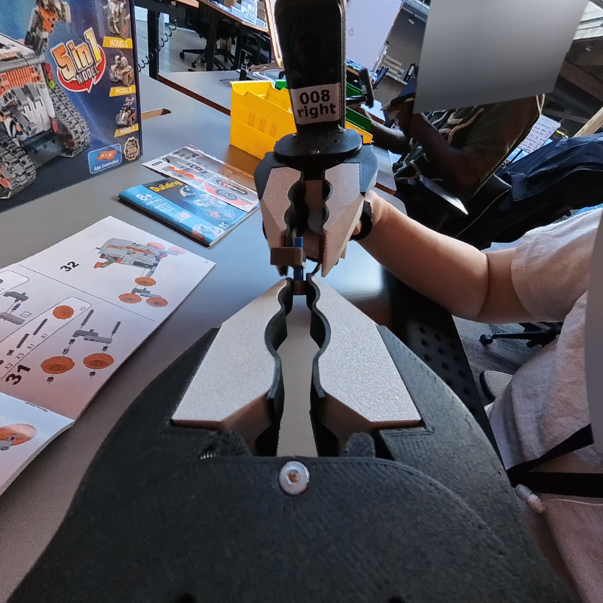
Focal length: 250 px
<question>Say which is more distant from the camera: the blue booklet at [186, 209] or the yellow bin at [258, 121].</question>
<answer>The yellow bin</answer>
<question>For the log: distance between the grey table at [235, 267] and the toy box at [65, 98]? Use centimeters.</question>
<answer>22.1 cm</answer>
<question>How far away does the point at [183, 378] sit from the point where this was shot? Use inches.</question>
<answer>3.0 in</answer>
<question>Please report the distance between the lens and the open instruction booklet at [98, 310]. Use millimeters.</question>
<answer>204 mm</answer>
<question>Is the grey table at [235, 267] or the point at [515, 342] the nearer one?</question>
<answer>The grey table at [235, 267]</answer>
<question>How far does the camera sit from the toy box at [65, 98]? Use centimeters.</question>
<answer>24.2 cm</answer>
